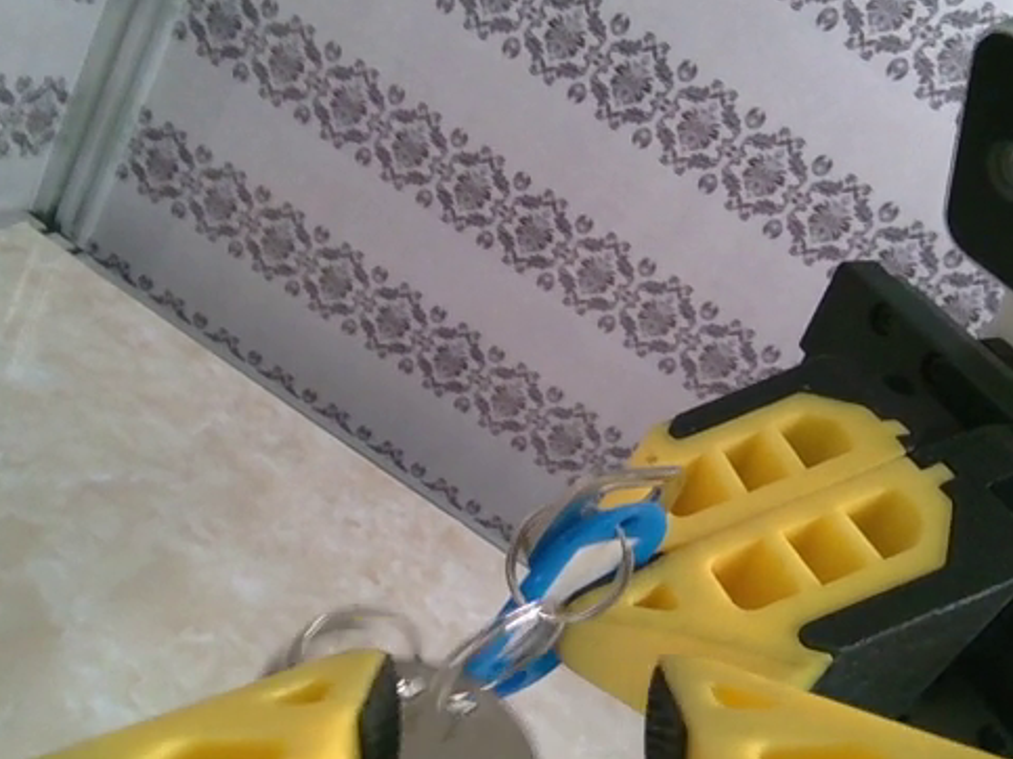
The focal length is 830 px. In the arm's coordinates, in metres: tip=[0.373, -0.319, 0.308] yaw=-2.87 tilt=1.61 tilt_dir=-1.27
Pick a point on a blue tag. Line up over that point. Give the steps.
Blue tag: at (584, 527)
Where the gripper would land: below the picture
Error right in the picture: about 0.005 m
Error up in the picture: about 0.029 m
Picture right, in the arm's axes = (cos(yaw), sin(yaw)) = (cos(-2.87), sin(-2.87)) = (-0.963, -0.268)
Picture up, in the arm's axes = (-sin(yaw), cos(yaw)) = (0.268, -0.963)
Move = error right * picture right + error up * picture up = 0.005 * (-0.963, -0.268) + 0.029 * (0.268, -0.963) = (0.003, -0.029) m
New position = tip + move = (0.373, -0.319) + (0.003, -0.029) = (0.376, -0.348) m
Length of the move = sqrt(0.003^2 + (-0.029)^2) = 0.029 m
Lined up before moving (within 0.02 m)? 0.029 >= 0.02, so no
